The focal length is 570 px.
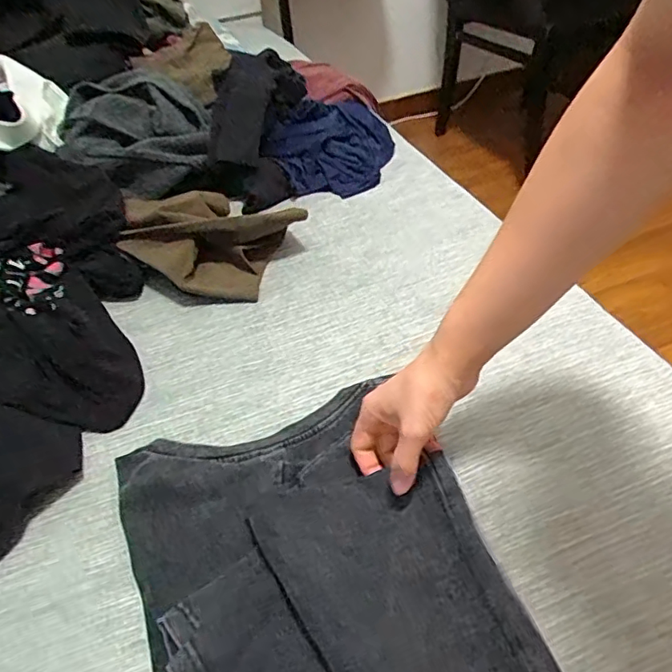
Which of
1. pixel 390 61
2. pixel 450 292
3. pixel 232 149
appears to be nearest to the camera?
pixel 450 292

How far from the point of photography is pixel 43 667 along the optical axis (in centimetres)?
40.5

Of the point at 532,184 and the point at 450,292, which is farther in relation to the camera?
the point at 450,292

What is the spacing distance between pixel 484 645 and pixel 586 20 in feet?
6.71

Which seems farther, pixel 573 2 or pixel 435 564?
pixel 573 2

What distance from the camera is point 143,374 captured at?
2.000 feet

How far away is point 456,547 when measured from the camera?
0.44 m

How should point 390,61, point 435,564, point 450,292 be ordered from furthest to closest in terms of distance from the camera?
point 390,61, point 450,292, point 435,564

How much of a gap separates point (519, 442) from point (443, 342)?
157mm

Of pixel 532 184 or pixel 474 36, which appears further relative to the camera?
pixel 474 36

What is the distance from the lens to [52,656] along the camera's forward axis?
41.1cm

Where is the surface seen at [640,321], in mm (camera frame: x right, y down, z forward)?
(660, -30, 1233)

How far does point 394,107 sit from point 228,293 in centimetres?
154.4

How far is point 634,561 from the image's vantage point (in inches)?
16.72

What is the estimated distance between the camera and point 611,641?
0.39 m

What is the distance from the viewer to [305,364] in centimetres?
60.5

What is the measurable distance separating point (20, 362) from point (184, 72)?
0.65 metres

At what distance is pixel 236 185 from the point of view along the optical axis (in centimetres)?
84.3

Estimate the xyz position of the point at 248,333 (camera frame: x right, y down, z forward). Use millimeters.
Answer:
(-100, -3, 650)

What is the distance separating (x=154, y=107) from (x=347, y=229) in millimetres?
366

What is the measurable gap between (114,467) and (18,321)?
228 millimetres

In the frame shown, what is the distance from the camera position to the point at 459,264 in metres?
0.70

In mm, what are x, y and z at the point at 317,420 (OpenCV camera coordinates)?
(-17, 80, 540)
